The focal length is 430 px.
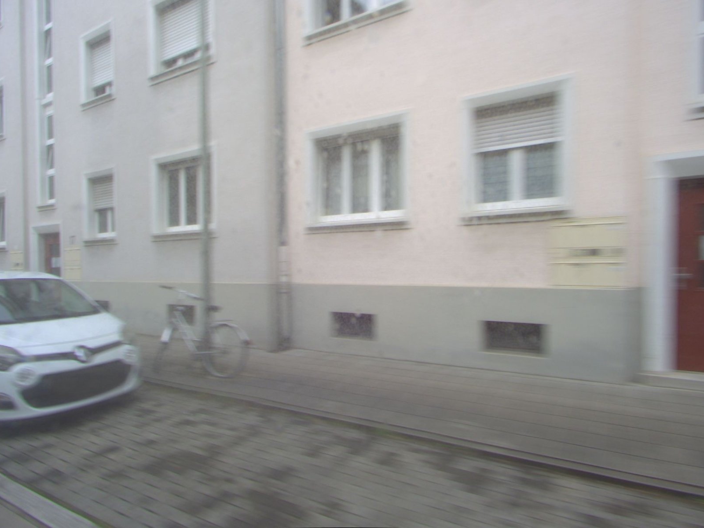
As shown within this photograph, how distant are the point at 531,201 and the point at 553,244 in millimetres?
678

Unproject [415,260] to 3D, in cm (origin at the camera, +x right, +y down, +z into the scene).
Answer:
(92, -4, 634)

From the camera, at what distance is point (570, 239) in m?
5.30

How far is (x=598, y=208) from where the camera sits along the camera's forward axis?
518cm

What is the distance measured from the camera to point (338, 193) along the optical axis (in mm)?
7645

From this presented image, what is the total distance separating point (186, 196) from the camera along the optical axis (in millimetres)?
8694

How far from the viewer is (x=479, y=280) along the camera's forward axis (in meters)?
5.90

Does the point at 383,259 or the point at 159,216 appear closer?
the point at 383,259

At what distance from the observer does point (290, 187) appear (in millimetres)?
7533

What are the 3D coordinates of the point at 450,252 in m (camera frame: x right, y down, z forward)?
(1.38, -0.15, 6.08)

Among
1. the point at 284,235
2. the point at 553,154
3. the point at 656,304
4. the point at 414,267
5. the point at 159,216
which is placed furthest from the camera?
the point at 159,216

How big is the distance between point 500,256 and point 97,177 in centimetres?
932

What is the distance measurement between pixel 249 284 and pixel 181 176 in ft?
14.2

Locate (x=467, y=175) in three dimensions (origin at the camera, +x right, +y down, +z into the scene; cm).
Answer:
(157, -116, 593)

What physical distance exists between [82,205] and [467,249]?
9190mm

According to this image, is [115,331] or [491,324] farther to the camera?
[491,324]

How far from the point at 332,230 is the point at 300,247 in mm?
714

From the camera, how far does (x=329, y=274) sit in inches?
280

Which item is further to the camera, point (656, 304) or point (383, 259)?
point (383, 259)

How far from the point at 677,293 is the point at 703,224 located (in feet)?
2.57

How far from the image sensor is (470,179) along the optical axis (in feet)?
19.5

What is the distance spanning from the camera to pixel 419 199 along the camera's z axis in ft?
20.7

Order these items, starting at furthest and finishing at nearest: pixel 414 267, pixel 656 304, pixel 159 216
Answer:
1. pixel 159 216
2. pixel 414 267
3. pixel 656 304
